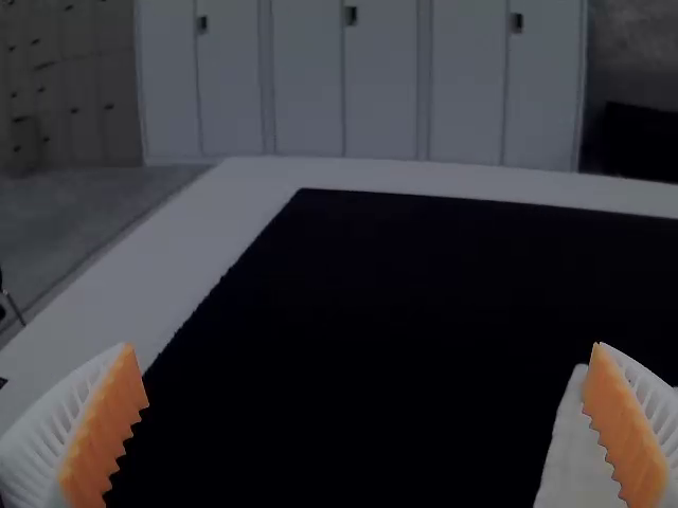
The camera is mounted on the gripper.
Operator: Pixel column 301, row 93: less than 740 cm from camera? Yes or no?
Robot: Yes
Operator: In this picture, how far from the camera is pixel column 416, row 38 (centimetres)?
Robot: 321.5 cm
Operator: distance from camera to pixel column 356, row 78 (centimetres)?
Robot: 339.6 cm
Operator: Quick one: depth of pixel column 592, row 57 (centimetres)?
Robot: 328.4 cm
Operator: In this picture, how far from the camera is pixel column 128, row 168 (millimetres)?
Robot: 3957 mm
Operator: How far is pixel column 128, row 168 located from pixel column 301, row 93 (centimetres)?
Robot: 148.3 cm
